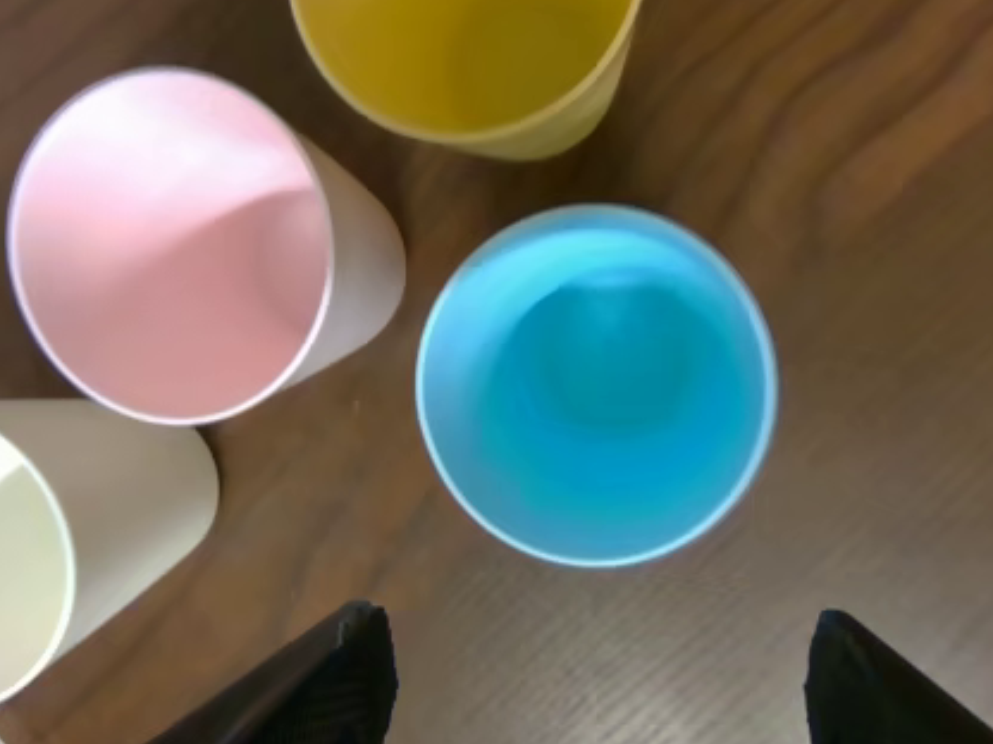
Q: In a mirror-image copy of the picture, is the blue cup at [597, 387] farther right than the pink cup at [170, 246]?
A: no
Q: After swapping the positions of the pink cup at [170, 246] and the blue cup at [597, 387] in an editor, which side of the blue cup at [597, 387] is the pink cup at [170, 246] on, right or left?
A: right
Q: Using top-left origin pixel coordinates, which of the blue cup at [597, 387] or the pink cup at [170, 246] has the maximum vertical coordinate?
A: the blue cup
